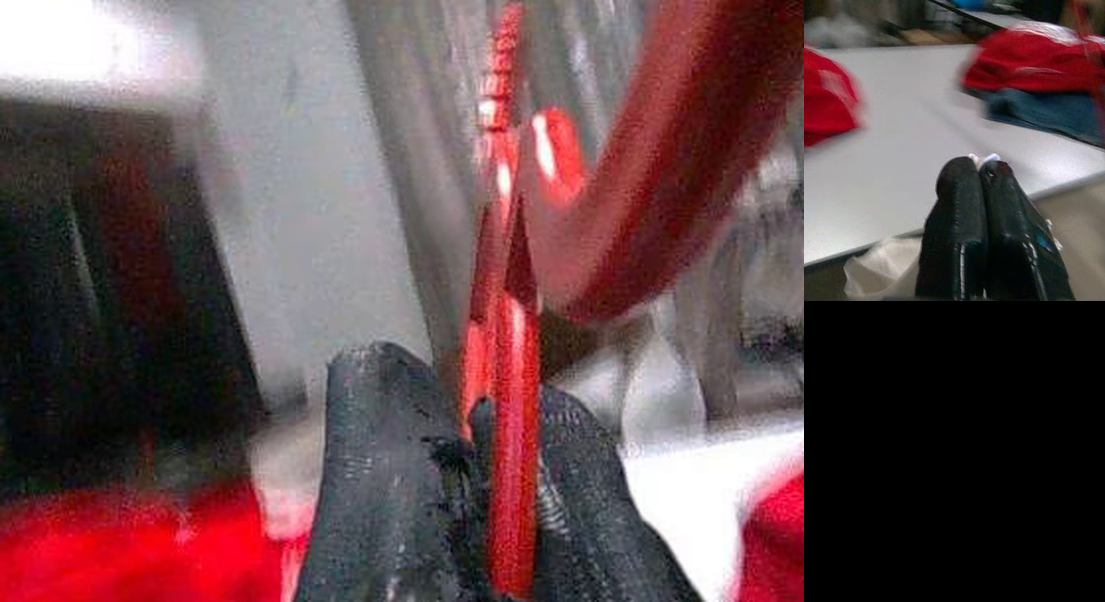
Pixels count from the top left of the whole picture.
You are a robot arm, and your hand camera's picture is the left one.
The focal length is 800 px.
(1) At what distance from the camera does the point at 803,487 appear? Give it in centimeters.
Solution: Approx. 41.9 centimeters.
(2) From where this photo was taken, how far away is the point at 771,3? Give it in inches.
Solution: Approx. 1.7 inches.
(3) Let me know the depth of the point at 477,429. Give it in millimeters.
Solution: Approx. 82 millimeters.
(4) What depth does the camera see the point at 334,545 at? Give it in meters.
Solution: Approx. 0.063 meters.
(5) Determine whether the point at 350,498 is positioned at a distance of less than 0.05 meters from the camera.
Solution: No.
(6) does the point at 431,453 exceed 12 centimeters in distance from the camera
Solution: No.
